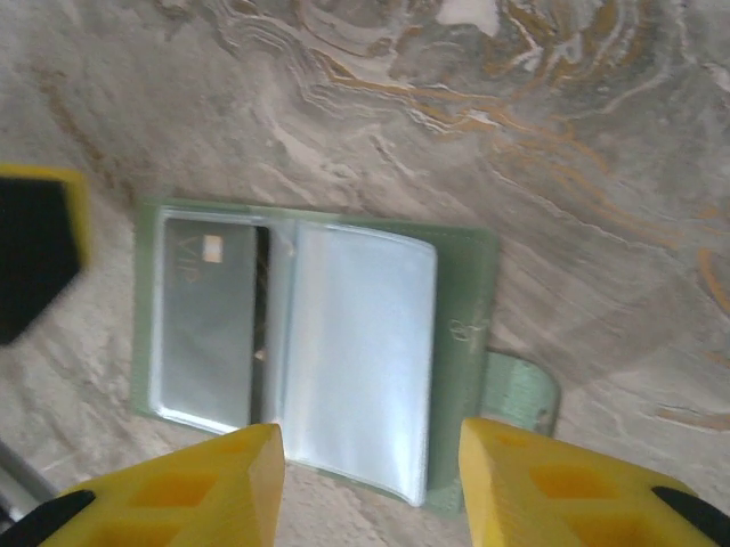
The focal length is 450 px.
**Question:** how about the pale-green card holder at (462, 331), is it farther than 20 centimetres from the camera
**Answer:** no

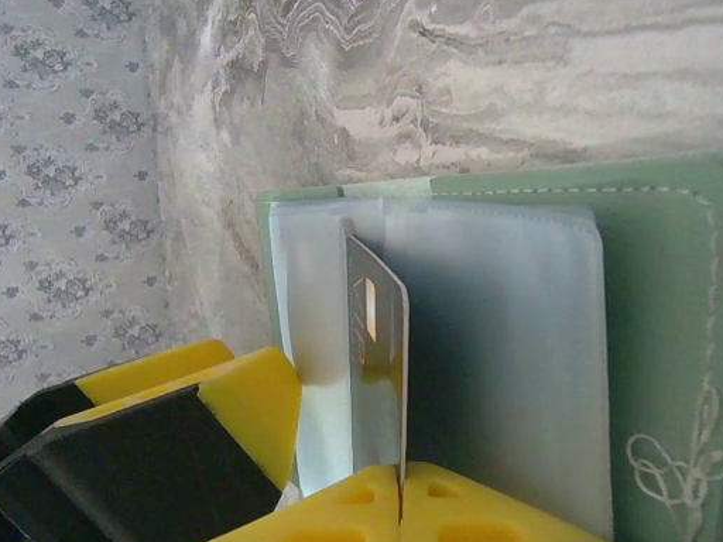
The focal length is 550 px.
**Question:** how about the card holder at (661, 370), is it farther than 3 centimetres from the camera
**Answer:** yes

